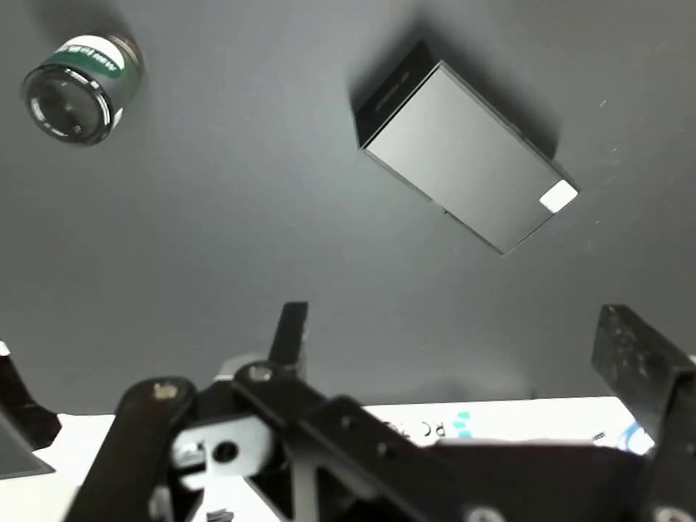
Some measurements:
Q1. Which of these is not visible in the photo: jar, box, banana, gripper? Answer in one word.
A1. Banana

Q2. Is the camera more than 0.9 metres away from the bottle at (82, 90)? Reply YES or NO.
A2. NO.

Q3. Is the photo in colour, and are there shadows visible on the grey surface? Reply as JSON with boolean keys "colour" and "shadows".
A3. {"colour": true, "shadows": true}

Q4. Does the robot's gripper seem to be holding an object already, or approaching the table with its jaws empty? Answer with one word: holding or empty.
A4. Empty

